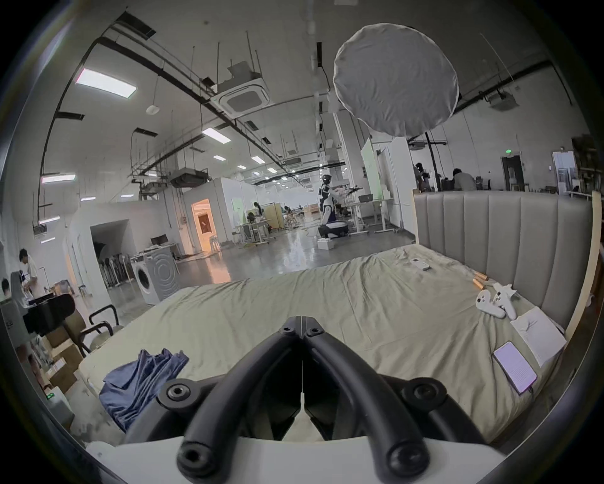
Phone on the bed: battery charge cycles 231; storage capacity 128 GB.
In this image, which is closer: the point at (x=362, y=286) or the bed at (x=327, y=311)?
bed at (x=327, y=311)
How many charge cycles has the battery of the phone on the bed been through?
The phone's battery has been through 231 charge cycles.
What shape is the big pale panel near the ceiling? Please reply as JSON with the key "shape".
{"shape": "round"}
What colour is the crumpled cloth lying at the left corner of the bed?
Greyish blue
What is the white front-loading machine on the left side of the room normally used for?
It is normally used for washing clothes.
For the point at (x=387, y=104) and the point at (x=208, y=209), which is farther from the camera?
point at (x=208, y=209)
